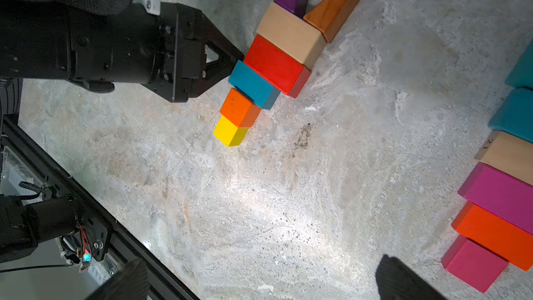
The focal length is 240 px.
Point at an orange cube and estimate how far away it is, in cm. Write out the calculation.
Position in the image: (239, 110)
Edge pixels: (225, 99), (254, 121)
Apparent size = sqrt((254 - 225)^2 + (121 - 99)^2) = 36 px
Physical size: about 3.8 cm
Distance from the camera = focal length * physical size / apparent size = 240 * 3.8 / 36 = 25.3 cm
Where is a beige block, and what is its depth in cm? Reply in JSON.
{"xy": [284, 28], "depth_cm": 22.3}
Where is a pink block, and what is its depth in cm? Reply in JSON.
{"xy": [526, 206], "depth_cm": 17.1}
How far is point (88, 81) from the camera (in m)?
0.18
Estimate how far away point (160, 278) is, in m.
0.35
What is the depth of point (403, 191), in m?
0.21
